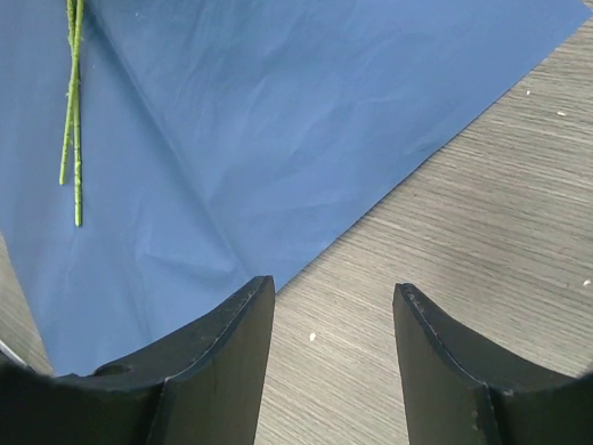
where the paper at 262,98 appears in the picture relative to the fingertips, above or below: above
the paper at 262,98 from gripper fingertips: 22.4 cm
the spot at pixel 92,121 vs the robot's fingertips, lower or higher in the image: higher
